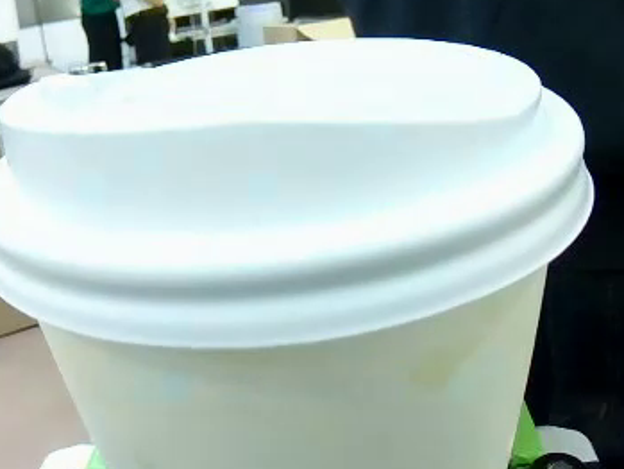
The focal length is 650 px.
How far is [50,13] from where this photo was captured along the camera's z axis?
561.6 cm

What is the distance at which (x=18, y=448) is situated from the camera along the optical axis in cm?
34.8

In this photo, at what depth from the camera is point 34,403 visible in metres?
0.391

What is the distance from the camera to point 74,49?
5815mm

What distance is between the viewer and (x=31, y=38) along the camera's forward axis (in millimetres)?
5629

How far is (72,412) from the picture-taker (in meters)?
0.380

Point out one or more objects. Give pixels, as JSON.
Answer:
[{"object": "cup", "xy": [295, 330]}]

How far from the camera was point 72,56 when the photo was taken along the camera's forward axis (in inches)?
229.12
